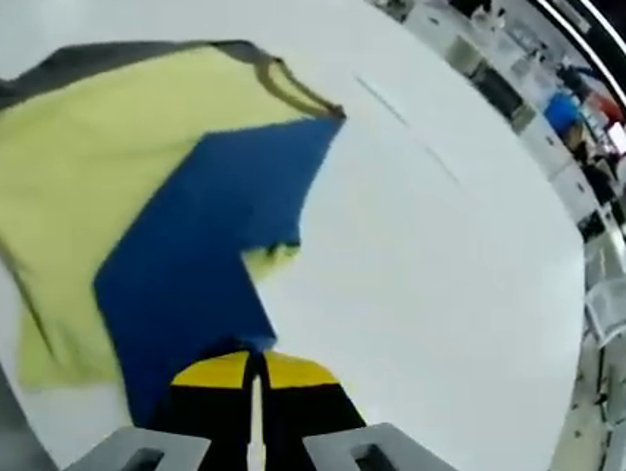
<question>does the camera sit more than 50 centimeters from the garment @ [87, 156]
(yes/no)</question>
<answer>no</answer>
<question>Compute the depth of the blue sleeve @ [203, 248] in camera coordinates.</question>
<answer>roughly 22 centimeters</answer>
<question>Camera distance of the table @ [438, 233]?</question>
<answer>roughly 37 centimeters</answer>
